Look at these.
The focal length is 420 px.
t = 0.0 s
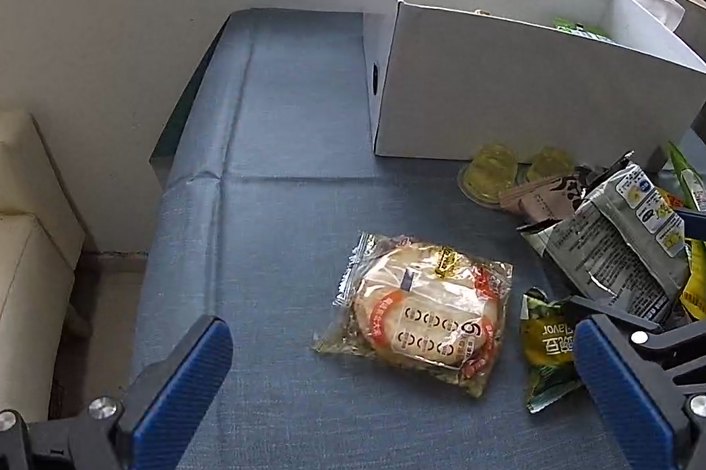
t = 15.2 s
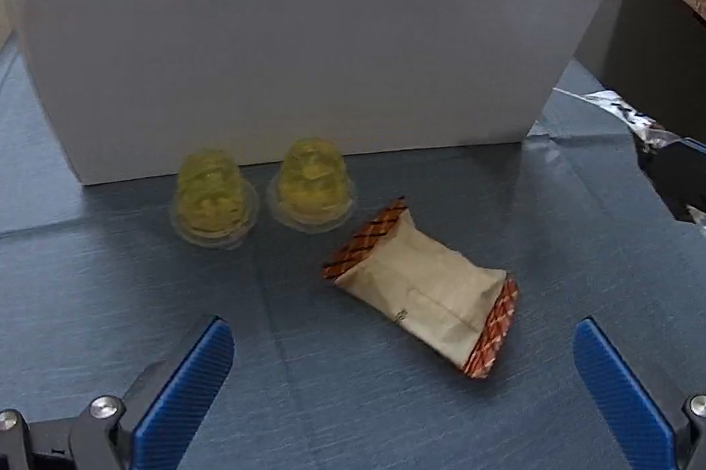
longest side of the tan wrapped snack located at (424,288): 0.084 m
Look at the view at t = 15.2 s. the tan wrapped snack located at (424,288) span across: 0.042 m
